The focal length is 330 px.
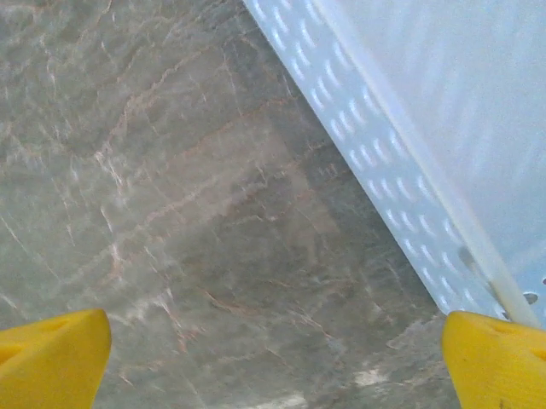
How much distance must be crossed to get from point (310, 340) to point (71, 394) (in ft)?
0.353

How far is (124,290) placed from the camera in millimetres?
156

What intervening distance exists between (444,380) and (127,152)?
0.190 m

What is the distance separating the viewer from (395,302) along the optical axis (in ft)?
0.532

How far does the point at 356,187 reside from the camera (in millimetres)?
161

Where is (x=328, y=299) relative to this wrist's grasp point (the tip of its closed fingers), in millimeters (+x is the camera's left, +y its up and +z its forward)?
(-24, -12, 67)

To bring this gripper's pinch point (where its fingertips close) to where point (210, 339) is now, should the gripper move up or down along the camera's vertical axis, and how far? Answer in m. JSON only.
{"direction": "down", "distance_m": 0.031}

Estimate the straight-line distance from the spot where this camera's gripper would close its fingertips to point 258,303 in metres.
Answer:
0.068

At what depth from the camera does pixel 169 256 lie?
157 millimetres

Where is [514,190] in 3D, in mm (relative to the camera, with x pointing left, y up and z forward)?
(-116, 6, 161)

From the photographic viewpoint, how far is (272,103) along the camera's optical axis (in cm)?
15.8

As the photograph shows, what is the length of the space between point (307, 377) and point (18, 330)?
12.5 cm

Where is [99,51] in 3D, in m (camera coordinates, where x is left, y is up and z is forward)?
(0.083, 0.070, 0.154)

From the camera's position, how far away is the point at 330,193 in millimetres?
160

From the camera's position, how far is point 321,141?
15.9 centimetres

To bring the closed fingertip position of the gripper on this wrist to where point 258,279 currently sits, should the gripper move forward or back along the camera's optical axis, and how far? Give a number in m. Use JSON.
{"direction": "forward", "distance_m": 0.066}

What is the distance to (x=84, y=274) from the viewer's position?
0.155 m

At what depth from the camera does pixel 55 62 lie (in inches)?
6.04

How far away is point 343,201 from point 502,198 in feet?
0.256

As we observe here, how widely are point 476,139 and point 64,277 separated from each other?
0.678 feet

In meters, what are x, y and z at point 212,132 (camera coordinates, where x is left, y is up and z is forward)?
(0.030, 0.033, 0.157)

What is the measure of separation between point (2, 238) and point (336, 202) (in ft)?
0.515
